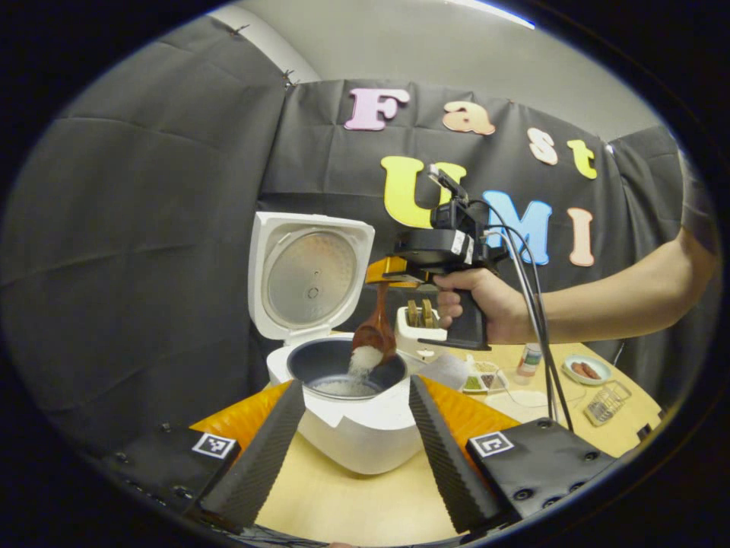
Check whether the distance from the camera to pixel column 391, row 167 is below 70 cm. No
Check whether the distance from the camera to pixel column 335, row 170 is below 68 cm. No
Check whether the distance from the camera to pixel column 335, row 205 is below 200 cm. Yes
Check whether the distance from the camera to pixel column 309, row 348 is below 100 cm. Yes
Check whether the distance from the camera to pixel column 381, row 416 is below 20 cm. No
